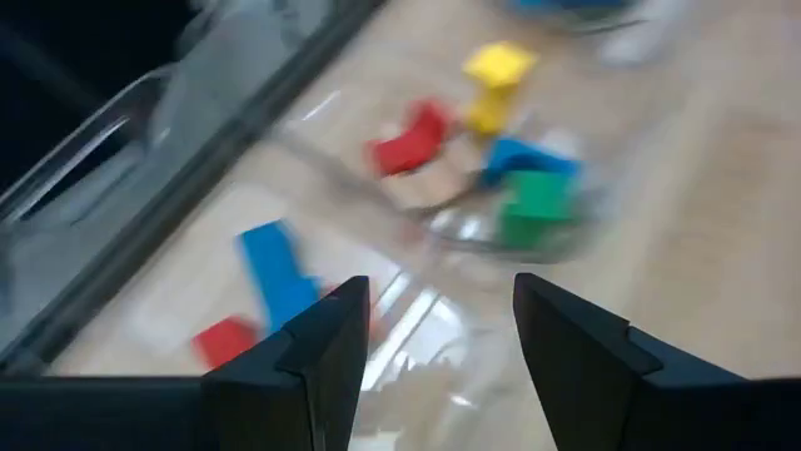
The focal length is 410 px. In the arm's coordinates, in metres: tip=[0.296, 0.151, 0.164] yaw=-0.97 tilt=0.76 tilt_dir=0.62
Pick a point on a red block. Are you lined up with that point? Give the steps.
Red block: pixel (229, 337)
Spot straight below the gripper: (426, 364)
Offset right in the picture ~ -0.122 m
Offset up in the picture ~ 0.015 m
Picture right, in the arm's axes = (cos(yaw), sin(yaw)) = (cos(-0.97), sin(-0.97)) = (0.565, -0.825)
Picture up, in the arm's axes = (-sin(yaw), cos(yaw)) = (0.825, 0.565)
Move = offset right * picture right + offset up * picture up = -0.122 * (0.565, -0.825) + 0.015 * (0.825, 0.565) = (-0.057, 0.109) m
Target = tip + move = (0.296, 0.151) + (-0.057, 0.109) = (0.239, 0.260) m
Distance to move = sqrt((-0.057)**2 + 0.109**2) = 0.123 m
Lined up (within 0.02 m)? 0.123 >= 0.02, so no
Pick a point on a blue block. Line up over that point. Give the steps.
Blue block: pixel (516, 155)
Spot straight below the gripper: (426, 364)
Offset right in the picture ~ 0.065 m
Offset up in the picture ~ 0.132 m
Picture right, in the arm's axes = (cos(yaw), sin(yaw)) = (cos(-0.97), sin(-0.97)) = (0.565, -0.825)
Picture up, in the arm's axes = (-sin(yaw), cos(yaw)) = (0.825, 0.565)
Move = offset right * picture right + offset up * picture up = 0.065 * (0.565, -0.825) + 0.132 * (0.825, 0.565) = (0.146, 0.021) m
Target = tip + move = (0.296, 0.151) + (0.146, 0.021) = (0.442, 0.172) m
Distance to move = sqrt(0.146**2 + 0.021**2) = 0.148 m
Lined up before moving (within 0.02 m)? 0.148 >= 0.02, so no
